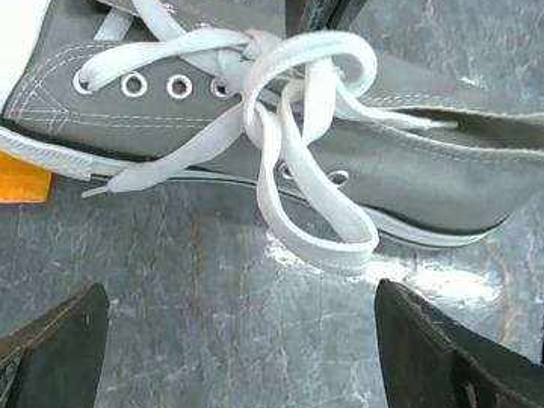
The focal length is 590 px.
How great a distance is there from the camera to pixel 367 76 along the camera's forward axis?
0.18m

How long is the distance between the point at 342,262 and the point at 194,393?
0.11 metres

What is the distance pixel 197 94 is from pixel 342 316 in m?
0.11

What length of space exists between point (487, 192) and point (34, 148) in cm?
16.6

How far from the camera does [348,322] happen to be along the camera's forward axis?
246 millimetres

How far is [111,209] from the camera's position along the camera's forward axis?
241mm

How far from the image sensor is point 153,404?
8.80 inches

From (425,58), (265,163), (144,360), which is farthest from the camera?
(425,58)

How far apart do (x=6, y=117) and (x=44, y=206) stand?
42mm

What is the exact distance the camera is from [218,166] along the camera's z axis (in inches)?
8.55

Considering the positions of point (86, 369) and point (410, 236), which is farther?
point (410, 236)

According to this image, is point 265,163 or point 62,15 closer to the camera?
point 265,163

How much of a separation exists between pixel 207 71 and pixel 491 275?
6.01 inches

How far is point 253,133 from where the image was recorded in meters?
0.18

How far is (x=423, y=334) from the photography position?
0.11 meters

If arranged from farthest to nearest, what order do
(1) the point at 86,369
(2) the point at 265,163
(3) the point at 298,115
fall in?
(3) the point at 298,115 → (2) the point at 265,163 → (1) the point at 86,369

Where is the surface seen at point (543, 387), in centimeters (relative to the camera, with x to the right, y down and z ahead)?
(4.0, 2.7, 8.7)

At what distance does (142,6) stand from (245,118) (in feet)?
0.21

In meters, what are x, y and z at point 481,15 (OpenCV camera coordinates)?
(0.104, -0.093, 0.301)

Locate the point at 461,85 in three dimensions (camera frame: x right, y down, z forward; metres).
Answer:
(0.072, -0.045, 0.229)

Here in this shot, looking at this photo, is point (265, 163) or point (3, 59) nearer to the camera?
point (265, 163)

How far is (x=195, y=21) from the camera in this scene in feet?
0.72

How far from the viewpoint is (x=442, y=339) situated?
0.354ft
